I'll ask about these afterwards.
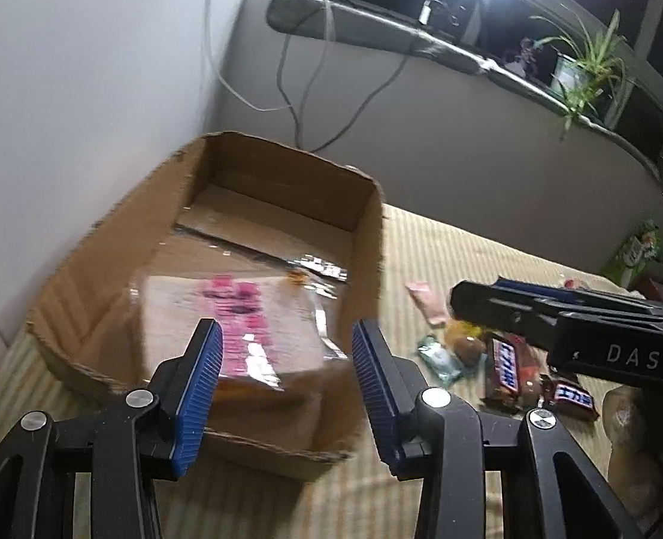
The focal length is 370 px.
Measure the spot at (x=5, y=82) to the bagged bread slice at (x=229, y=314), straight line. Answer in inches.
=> 7.4
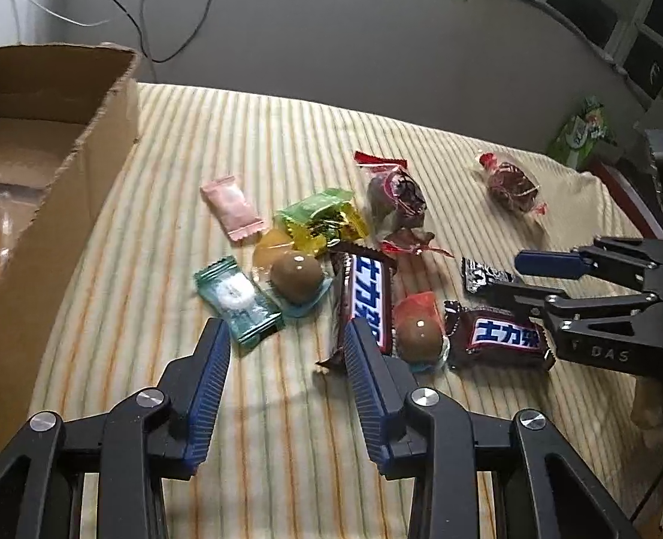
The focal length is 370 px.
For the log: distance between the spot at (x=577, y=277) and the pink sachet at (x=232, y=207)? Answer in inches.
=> 9.2
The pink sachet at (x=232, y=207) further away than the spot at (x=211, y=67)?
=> Nope.
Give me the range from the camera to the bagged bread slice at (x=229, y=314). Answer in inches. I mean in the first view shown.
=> 8.1
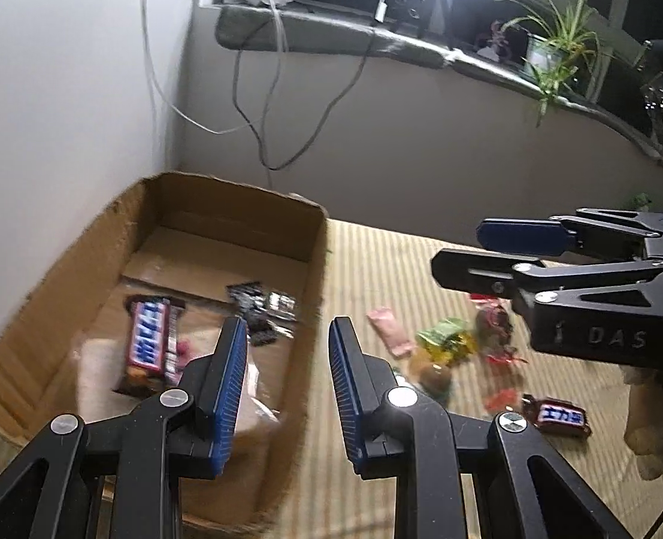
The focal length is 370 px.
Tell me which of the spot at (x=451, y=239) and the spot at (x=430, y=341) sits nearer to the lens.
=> spot at (x=430, y=341)
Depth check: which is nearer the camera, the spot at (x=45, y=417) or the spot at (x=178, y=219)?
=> spot at (x=45, y=417)
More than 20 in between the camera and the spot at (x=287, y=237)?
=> Nope.
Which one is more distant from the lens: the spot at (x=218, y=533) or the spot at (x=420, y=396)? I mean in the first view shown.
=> spot at (x=218, y=533)
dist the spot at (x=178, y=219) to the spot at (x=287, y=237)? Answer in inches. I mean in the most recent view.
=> 4.2
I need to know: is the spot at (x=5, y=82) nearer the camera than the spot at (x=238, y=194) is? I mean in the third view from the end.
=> Yep.
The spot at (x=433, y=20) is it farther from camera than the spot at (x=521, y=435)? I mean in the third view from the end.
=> Yep.
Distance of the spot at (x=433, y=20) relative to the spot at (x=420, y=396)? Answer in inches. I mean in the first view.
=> 32.5
